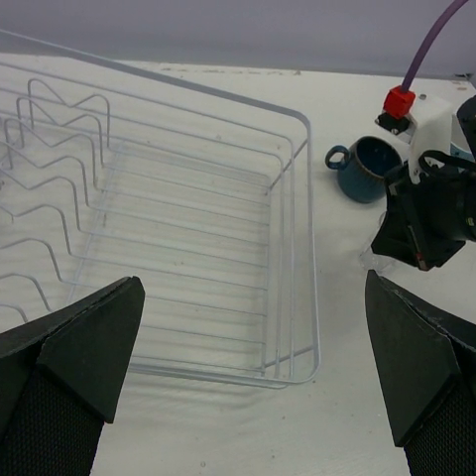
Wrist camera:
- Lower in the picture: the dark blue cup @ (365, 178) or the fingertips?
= the fingertips
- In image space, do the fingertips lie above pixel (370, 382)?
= yes
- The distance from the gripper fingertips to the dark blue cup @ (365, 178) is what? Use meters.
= 0.407
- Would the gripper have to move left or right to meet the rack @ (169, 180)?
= left
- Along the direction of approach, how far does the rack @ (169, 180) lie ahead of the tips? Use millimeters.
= 298
